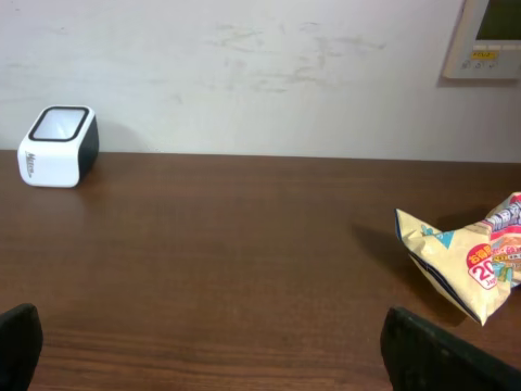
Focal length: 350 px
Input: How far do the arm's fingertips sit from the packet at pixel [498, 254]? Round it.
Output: 34 cm
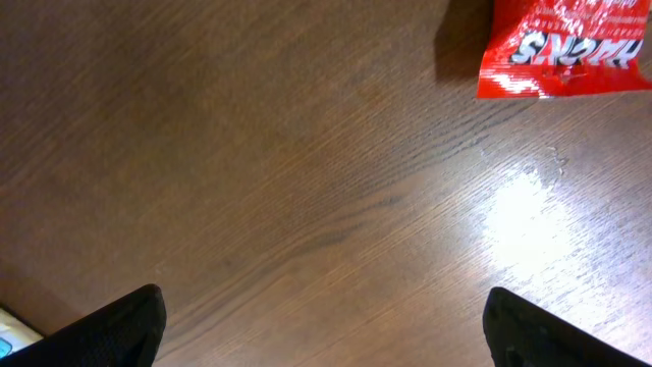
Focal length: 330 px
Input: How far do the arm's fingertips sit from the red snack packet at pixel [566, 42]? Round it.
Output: 21 cm
